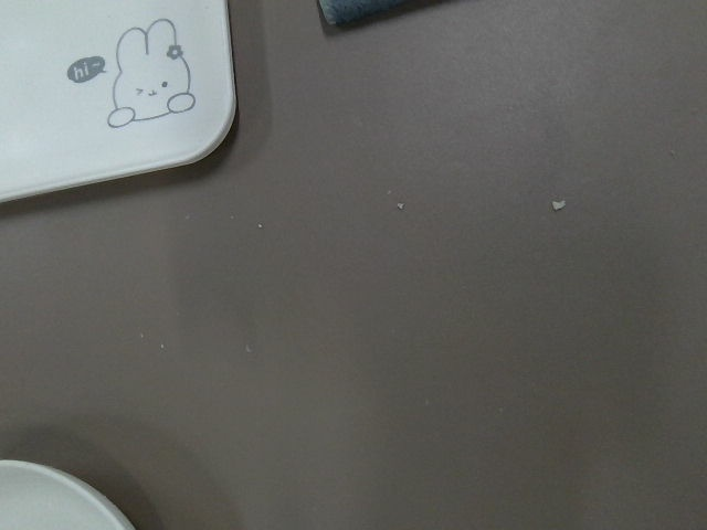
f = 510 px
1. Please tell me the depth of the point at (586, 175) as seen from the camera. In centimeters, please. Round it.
Roughly 25 centimeters from the viewpoint.
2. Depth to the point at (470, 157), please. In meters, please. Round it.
I'd estimate 0.26 meters.
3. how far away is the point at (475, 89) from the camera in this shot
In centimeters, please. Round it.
It's about 27 centimeters away.
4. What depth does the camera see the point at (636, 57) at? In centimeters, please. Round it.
I'd say 25 centimeters.
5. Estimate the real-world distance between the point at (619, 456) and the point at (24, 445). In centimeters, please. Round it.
Close to 33 centimeters.
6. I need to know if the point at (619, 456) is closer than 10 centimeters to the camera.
No
